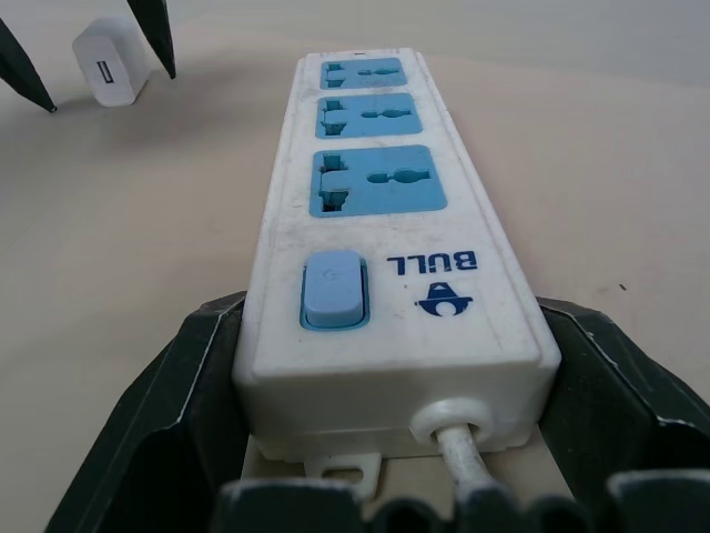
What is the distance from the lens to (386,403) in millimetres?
76

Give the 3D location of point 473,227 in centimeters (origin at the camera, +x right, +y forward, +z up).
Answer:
(2.7, 9.6, 0.9)

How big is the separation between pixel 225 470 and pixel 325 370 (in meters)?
0.021

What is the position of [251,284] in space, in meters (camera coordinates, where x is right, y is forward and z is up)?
(-0.019, 0.087, -0.004)

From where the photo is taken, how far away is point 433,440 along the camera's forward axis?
78 mm

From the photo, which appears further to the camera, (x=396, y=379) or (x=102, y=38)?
(x=102, y=38)

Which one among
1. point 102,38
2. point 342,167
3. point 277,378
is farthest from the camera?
point 102,38

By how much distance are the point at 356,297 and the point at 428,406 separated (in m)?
0.023

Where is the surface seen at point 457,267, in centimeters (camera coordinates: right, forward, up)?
(2.1, 8.6, 0.0)

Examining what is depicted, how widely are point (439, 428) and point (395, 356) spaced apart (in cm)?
1.6

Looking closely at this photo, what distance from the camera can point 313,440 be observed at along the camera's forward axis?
8.2 centimetres

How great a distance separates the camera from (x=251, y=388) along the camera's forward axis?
0.071 metres

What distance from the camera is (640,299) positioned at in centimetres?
12.8

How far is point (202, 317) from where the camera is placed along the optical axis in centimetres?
7.6

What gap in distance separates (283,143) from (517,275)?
8.2cm

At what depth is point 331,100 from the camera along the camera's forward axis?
0.503 ft

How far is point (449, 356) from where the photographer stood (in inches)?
2.81

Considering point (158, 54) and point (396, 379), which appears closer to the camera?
point (396, 379)

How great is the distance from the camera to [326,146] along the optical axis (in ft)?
0.426

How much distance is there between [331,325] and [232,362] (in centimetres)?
1.8

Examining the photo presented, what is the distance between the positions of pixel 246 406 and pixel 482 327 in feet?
0.140

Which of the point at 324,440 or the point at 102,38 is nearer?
the point at 324,440

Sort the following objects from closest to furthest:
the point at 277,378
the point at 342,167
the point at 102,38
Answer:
the point at 277,378 < the point at 342,167 < the point at 102,38
